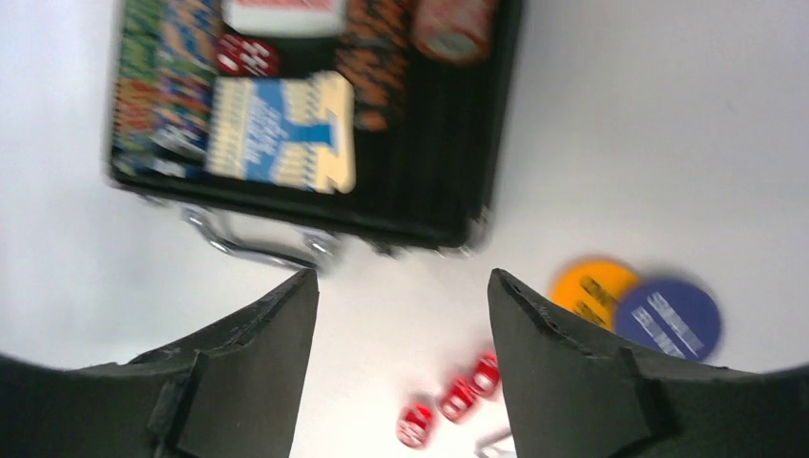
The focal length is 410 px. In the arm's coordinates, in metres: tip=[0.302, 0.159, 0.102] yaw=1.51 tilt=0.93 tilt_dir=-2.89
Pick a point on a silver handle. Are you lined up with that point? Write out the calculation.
Silver handle: at (281, 257)
Going straight down, the gripper lands at: (469, 254)
Error right in the picture ≈ -0.132 m
Error up in the picture ≈ -0.005 m
Picture right, in the arm's axes = (cos(yaw), sin(yaw)) = (cos(1.51), sin(1.51)) = (0.061, 0.998)
Picture up, in the arm's axes = (-sin(yaw), cos(yaw)) = (-0.998, 0.061)
Move = error right × picture right + error up × picture up = -0.132 × (0.061, 0.998) + (-0.005) × (-0.998, 0.061) = (-0.003, -0.132) m
New position = tip + move = (0.302, 0.159) + (-0.003, -0.132) = (0.299, 0.027) m
Length of the move = √((-0.003)² + (-0.132)²) = 0.132 m
Lined up (within 0.02 m)? 0.132 ≥ 0.02, so no
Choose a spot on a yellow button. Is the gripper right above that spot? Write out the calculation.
Yellow button: at (591, 286)
Going straight down, the gripper lands at: (469, 254)
Error right in the picture ≈ 0.065 m
Error up in the picture ≈ -0.014 m
Picture right, in the arm's axes = (cos(yaw), sin(yaw)) = (cos(1.51), sin(1.51)) = (0.061, 0.998)
Picture up, in the arm's axes = (-sin(yaw), cos(yaw)) = (-0.998, 0.061)
Move = error right × picture right + error up × picture up = 0.065 × (0.061, 0.998) + (-0.014) × (-0.998, 0.061) = (0.018, 0.064) m
New position = tip + move = (0.302, 0.159) + (0.018, 0.064) = (0.320, 0.223) m
Length of the move = √(0.018² + 0.064²) = 0.066 m
Lined up (within 0.02 m)? 0.066 ≥ 0.02, so no
